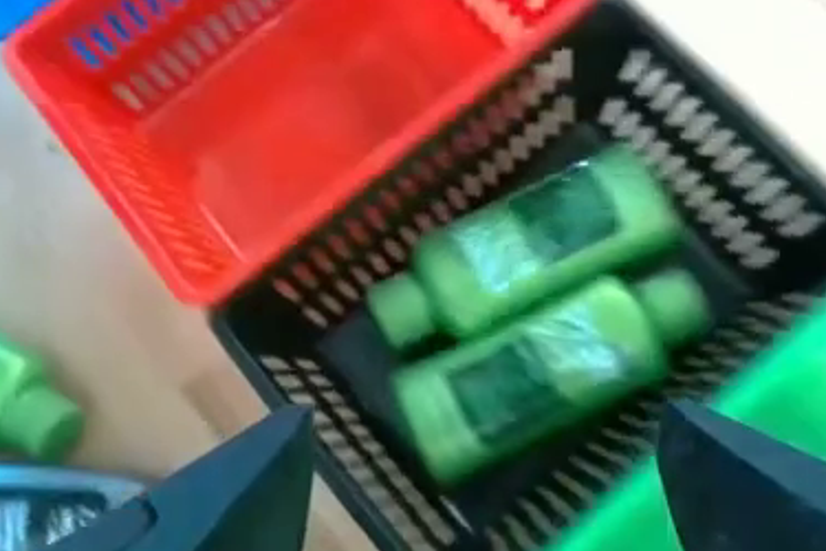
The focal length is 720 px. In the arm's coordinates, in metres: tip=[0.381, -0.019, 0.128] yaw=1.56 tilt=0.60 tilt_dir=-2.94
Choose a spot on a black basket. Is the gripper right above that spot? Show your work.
Black basket: pixel (611, 84)
Spot straight below the gripper: (521, 467)
Gap right in the image ≈ 0.032 m
Gap up in the image ≈ 0.120 m
Image right, in the arm's axes = (cos(yaw), sin(yaw)) = (cos(1.56), sin(1.56)) = (0.011, 1.000)
Image up, in the arm's axes = (-sin(yaw), cos(yaw)) = (-1.000, 0.011)
Move = gap right × image right + gap up × image up = 0.032 × (0.011, 1.000) + 0.120 × (-1.000, 0.011) = (-0.120, 0.033) m
Goal = tip + move = (0.381, -0.019) + (-0.120, 0.033) = (0.261, 0.014) m
Length of the move = √((-0.120)² + 0.033²) = 0.124 m
Lined up (within 0.02 m)? 0.124 ≥ 0.02, so no
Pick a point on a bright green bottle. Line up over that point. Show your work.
Bright green bottle: pixel (523, 380)
Spot straight below the gripper: (521, 467)
Gap right in the image ≈ 0.002 m
Gap up in the image ≈ 0.025 m
Image right, in the arm's axes = (cos(yaw), sin(yaw)) = (cos(1.56), sin(1.56)) = (0.011, 1.000)
Image up, in the arm's axes = (-sin(yaw), cos(yaw)) = (-1.000, 0.011)
Move = gap right × image right + gap up × image up = 0.002 × (0.011, 1.000) + 0.025 × (-1.000, 0.011) = (-0.025, 0.002) m
Goal = tip + move = (0.381, -0.019) + (-0.025, 0.002) = (0.356, -0.017) m
Length of the move = √((-0.025)² + 0.002²) = 0.025 m
Lined up before the move (within 0.02 m)? 0.025 ≥ 0.02, so no
